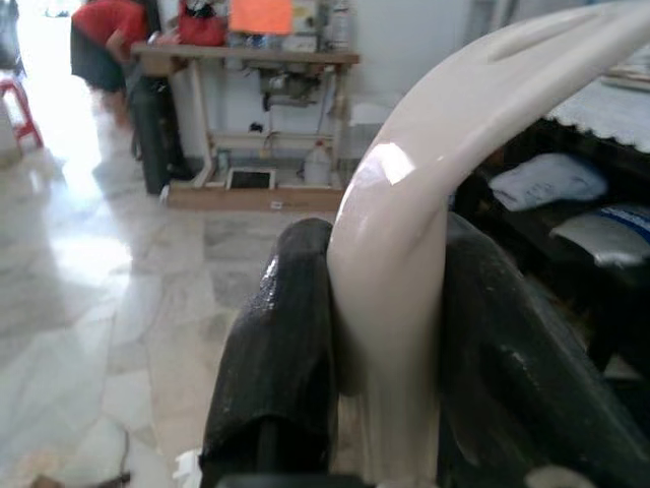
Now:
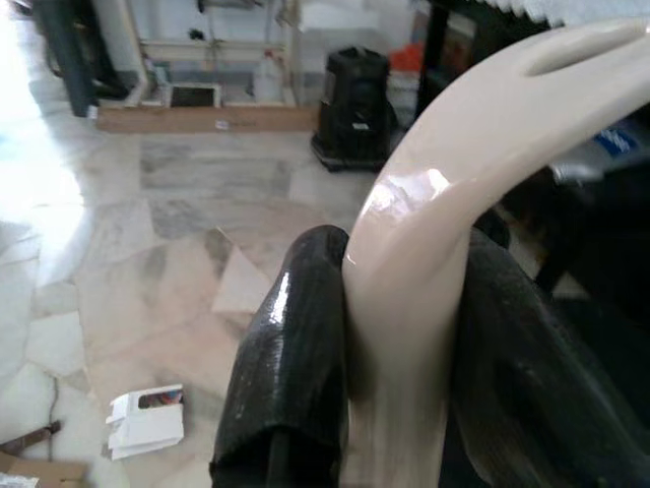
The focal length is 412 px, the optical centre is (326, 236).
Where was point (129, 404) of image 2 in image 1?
[194, 460]
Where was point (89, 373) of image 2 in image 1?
[157, 429]
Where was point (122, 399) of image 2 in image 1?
[187, 455]
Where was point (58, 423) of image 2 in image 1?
[129, 474]
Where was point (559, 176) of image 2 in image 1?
[599, 260]
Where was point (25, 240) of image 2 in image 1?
[104, 302]
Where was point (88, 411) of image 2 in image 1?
[155, 465]
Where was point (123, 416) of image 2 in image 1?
[188, 472]
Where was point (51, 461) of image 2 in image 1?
out of view
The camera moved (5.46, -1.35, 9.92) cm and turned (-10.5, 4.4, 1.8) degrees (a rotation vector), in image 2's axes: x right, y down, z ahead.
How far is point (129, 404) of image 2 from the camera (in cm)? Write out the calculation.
In image 1: (194, 460)
Lens distortion: small
Corrected for the turn = (194, 460) rotated by (10.5, -4.4, -1.8) degrees = (176, 379)
Parallax in x = 176 - 129 = 47 px
Pixels from centre = 176 - 326 = -150 px
Depth = (focal length · move right - pixels from centre · move ahead) / parallax = (412 · 5.46 - (-150) · 9.92) / 47 = (2249.52 - (-1488)) / 47 = 3737.52 / 47 = 79.5 cm
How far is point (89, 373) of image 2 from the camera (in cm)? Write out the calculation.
In image 1: (157, 429)
Lens distortion: small
Corrected for the turn = (157, 429) rotated by (10.5, -4.4, -1.8) degrees = (136, 353)
Parallax in x = 136 - 89 = 47 px
Pixels from centre = 136 - 326 = -190 px
Depth = (focal length · move right - pixels from centre · move ahead) / parallax = (412 · 5.46 - (-190) · 9.92) / 47 = (2249.52 - (-1884.8)) / 47 = 4134.32 / 47 = 88.0 cm
